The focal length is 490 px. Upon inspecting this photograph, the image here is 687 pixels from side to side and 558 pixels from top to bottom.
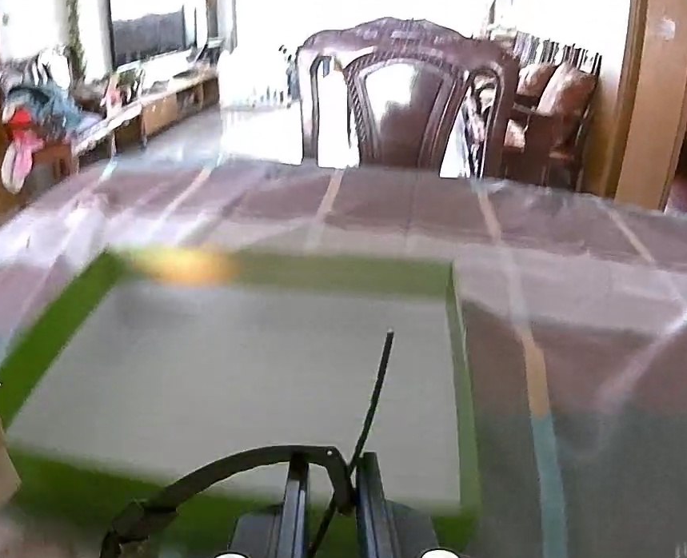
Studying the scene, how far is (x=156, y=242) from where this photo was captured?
53.9 cm

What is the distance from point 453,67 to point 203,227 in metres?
0.636

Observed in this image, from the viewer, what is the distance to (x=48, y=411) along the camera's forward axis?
0.916 ft

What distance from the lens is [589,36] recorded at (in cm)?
239.5

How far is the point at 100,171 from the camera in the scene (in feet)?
2.505

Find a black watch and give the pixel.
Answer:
[233,464]

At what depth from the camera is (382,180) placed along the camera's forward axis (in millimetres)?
696

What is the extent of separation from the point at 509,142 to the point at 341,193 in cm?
211.9

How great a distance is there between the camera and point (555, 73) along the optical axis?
2.526m

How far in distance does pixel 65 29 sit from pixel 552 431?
415.6 centimetres

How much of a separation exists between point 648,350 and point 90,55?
4.275 metres

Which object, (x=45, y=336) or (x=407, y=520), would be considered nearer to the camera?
(x=407, y=520)

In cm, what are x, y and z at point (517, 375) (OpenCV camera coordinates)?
(13.2, 7.0, 35.2)

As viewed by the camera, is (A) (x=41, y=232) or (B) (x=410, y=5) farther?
(B) (x=410, y=5)

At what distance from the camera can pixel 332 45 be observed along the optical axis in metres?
0.939

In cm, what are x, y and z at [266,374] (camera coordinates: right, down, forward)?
(-5.5, 6.8, 34.4)

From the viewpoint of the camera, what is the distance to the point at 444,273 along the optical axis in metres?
0.352

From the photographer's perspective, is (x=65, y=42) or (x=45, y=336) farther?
(x=65, y=42)
